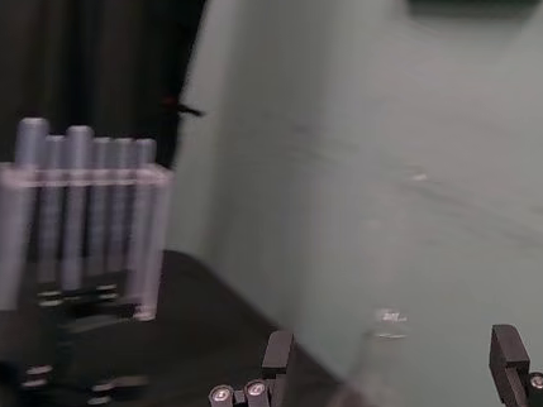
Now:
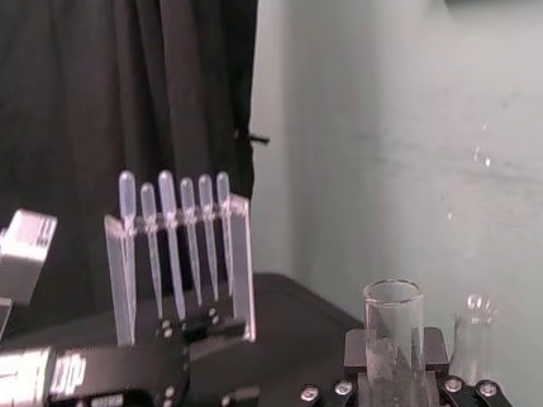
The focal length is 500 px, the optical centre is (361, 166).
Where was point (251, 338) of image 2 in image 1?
[149, 317]
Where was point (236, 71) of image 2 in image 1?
[180, 35]
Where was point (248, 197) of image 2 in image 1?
[169, 169]
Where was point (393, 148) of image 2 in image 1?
[329, 146]
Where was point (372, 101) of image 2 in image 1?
[317, 95]
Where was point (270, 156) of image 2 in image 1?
[201, 130]
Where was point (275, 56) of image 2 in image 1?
[225, 29]
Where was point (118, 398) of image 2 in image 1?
out of view
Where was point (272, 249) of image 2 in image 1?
[186, 228]
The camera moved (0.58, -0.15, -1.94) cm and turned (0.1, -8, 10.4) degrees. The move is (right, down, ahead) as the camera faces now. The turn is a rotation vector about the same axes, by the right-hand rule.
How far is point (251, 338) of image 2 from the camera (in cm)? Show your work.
In image 1: (149, 317)
Lens distortion: small
With the camera's turn undone = (149, 317) rotated by (-0.1, 8, -10.4) degrees = (256, 340)
Shift in x = 256 − 251 = 5 px, too small to triangulate
Depth ≈ 66.1 cm
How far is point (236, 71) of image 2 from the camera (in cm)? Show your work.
In image 1: (180, 35)
Lens distortion: small
With the camera's turn undone = (180, 35) rotated by (-0.1, 8, -10.4) degrees = (236, 69)
Shift in y = 69 − 71 = -2 px, too small to triangulate
Depth ≈ 119.0 cm
